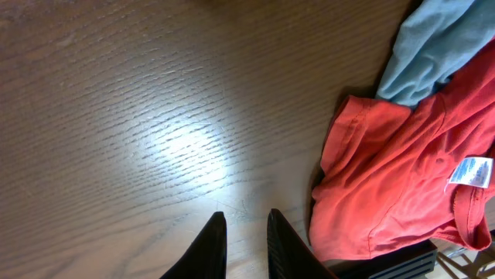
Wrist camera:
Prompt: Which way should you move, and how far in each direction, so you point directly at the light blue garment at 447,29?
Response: Right: 0.152 metres / up: 0.068 metres.

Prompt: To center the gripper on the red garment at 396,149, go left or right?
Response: Right.

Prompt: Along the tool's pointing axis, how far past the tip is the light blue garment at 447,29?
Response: ~0.134 metres.

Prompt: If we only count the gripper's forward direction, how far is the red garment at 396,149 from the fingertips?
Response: ~0.115 metres.

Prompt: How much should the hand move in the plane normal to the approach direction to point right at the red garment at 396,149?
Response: Right: 0.126 metres / down: 0.024 metres.

